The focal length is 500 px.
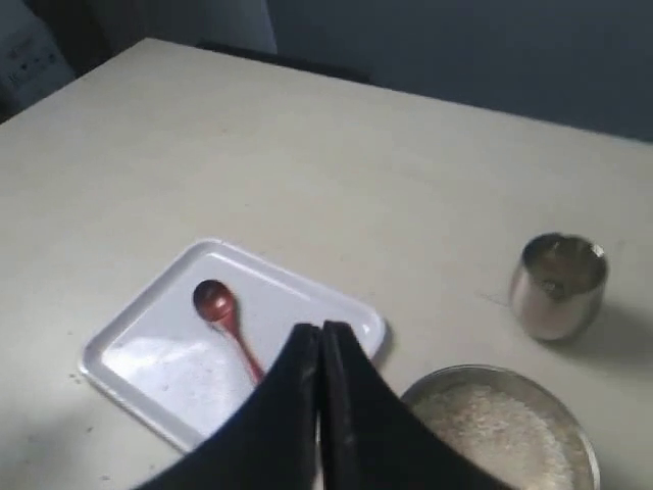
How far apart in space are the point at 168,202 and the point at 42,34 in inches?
39.84

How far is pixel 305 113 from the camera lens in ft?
2.62

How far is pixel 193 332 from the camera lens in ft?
1.70

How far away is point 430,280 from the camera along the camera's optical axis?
20.78 inches

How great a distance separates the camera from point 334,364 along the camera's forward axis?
3.69 inches

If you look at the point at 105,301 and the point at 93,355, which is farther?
the point at 105,301

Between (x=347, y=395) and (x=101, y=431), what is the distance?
0.45m

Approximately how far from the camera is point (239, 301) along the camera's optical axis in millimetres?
540

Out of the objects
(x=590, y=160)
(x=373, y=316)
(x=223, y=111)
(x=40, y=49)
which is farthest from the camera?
(x=40, y=49)

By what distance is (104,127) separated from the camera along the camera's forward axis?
2.823 ft

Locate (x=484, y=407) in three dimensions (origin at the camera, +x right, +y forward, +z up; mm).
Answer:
(120, 382, -139)

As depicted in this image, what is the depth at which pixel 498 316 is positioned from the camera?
0.49m

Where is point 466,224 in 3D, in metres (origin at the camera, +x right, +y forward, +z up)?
(0.163, 0.578, 0.000)

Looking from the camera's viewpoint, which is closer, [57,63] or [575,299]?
[575,299]

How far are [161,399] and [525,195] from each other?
0.46 m

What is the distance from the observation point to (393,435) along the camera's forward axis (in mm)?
72

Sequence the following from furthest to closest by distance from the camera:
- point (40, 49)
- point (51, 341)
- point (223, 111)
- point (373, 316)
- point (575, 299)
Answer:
point (40, 49), point (223, 111), point (51, 341), point (373, 316), point (575, 299)

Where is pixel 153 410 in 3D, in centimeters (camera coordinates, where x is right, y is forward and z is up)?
(-15.5, 45.8, -16.9)

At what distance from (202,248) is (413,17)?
1.978 feet

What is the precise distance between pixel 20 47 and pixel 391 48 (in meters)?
0.99

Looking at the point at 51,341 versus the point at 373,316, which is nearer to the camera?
the point at 373,316

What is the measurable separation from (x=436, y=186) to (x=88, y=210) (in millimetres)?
471

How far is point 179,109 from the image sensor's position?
0.87 meters
